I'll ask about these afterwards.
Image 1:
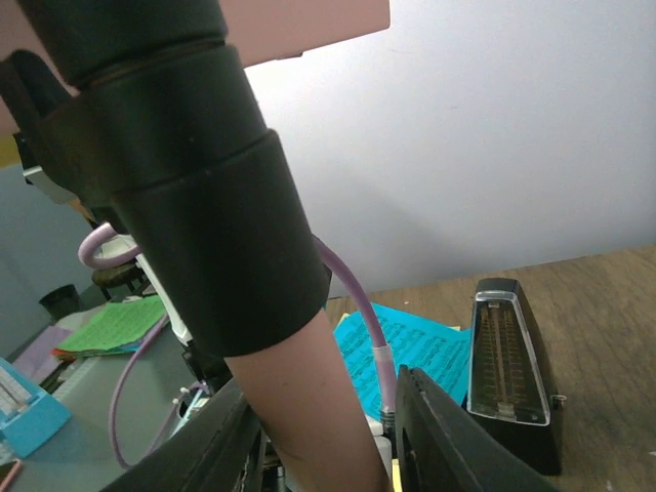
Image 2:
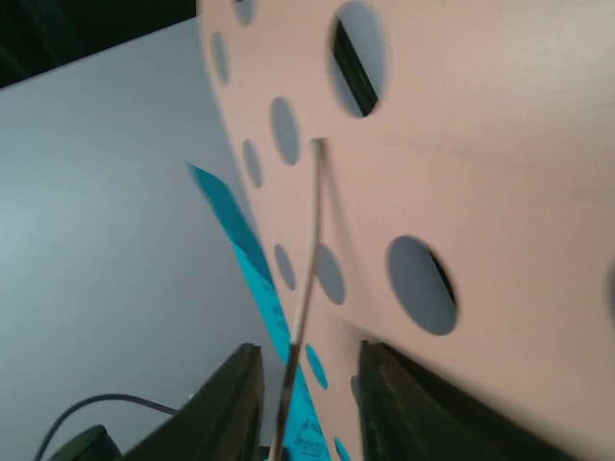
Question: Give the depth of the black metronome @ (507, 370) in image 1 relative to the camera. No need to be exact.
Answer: Close to 395 mm.

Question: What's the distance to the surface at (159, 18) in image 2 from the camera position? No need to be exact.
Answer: Looks like 2365 mm.

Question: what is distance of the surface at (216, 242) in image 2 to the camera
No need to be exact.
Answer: It's 621 mm away.

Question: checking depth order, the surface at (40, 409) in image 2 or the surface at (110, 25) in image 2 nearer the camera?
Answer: That would be the surface at (40, 409) in image 2.

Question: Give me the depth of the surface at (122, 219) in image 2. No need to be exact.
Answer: Looks like 579 mm.

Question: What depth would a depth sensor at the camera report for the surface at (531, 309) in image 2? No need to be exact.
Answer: About 50 mm from the camera.

